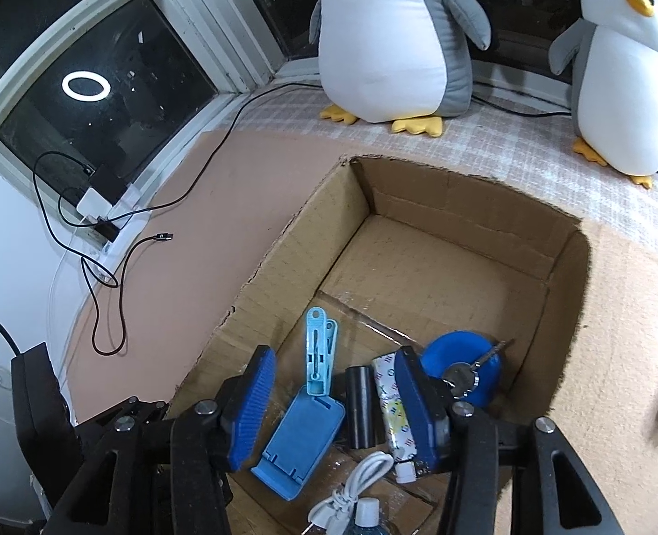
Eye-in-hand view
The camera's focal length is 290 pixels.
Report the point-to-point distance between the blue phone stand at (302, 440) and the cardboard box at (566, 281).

18.6 cm

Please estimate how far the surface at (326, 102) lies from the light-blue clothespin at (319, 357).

35.1 cm

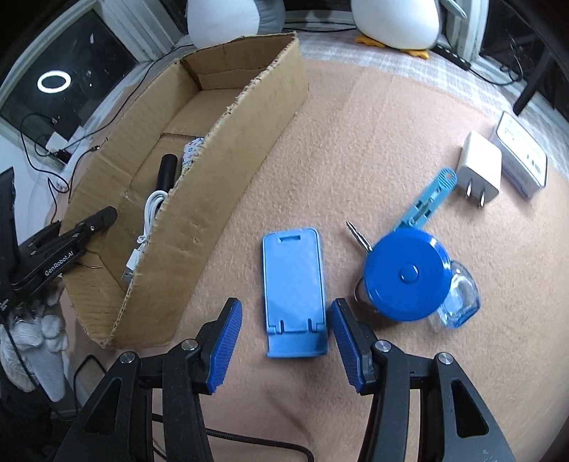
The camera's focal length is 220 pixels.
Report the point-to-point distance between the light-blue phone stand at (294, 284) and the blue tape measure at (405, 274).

6.4 cm

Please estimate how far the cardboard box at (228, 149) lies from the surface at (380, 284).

10.9 cm

